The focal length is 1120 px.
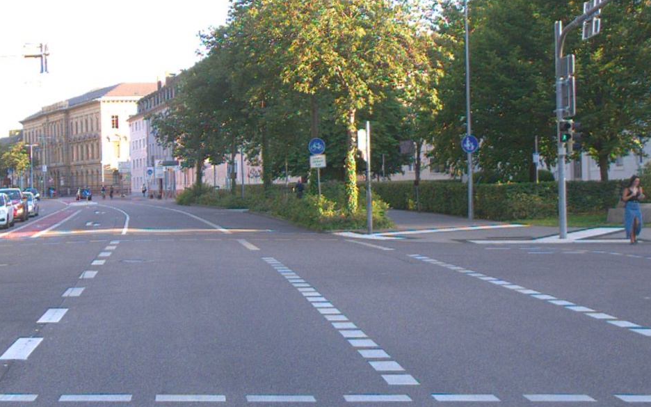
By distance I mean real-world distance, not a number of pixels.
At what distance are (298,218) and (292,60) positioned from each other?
845 centimetres

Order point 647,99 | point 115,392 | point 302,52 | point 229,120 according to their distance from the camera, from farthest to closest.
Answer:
point 229,120 → point 647,99 → point 302,52 → point 115,392

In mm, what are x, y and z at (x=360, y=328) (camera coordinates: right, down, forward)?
(376, 1286, 12288)

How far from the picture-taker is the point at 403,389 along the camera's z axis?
873cm

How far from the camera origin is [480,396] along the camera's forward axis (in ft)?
27.4

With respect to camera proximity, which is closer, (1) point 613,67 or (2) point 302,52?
(2) point 302,52

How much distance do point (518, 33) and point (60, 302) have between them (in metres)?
29.2

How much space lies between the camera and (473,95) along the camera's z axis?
47.8 metres

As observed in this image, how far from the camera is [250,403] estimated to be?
317 inches

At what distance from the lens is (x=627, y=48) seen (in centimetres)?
3890

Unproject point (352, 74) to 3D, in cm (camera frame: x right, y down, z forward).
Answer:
(86, -393, 3624)

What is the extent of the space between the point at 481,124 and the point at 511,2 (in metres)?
4.94

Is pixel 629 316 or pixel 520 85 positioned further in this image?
pixel 520 85

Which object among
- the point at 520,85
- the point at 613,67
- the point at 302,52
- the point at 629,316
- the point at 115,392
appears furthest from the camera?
the point at 520,85

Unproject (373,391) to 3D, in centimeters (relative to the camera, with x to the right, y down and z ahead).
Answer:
(36, 134, 856)

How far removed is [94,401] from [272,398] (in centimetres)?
128

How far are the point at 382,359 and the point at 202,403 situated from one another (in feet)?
8.51

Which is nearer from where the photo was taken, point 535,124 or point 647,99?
point 535,124

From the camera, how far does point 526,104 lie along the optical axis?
3926cm

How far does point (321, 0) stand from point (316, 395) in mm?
30270

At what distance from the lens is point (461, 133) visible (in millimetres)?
49823

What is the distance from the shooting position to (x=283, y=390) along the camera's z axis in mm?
8620

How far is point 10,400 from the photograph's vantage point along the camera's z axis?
797cm
